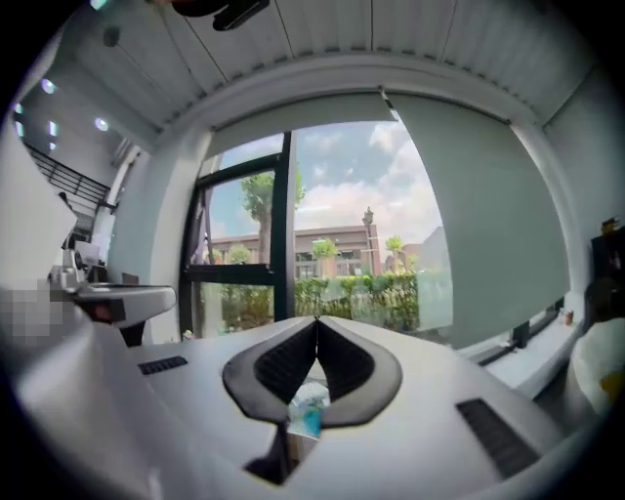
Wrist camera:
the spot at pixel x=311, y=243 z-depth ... 30.9 inches
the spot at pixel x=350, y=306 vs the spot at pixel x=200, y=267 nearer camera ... the spot at pixel x=350, y=306
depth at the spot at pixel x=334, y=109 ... 34.5 inches
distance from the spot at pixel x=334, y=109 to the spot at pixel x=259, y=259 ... 48.2 inches
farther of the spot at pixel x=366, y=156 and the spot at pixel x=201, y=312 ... the spot at pixel x=201, y=312
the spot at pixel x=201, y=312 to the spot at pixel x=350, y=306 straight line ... 48.4 inches
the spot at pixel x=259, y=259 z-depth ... 34.7 inches
